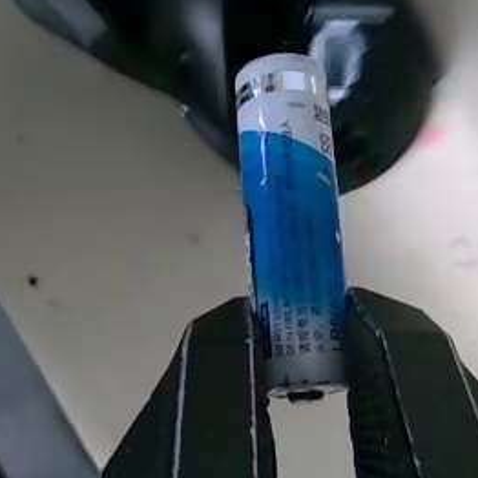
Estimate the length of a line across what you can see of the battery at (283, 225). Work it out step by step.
Actual size ~ 1.3 cm
Edge pixels: (248, 229), (340, 221)
Apparent size = sqrt((340 - 248)**2 + (229 - 221)**2) = 92 px
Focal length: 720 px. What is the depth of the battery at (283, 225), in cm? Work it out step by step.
Distance = focal length * actual size / apparent size = 720 * 1.3 / 92 = 10.2 cm
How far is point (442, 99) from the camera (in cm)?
16.9
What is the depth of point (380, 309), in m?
0.089
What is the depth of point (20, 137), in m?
0.205
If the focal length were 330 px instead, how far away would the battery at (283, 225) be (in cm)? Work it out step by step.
Distance = focal length * actual size / apparent size = 330 * 1.3 / 92 = 4.7 cm
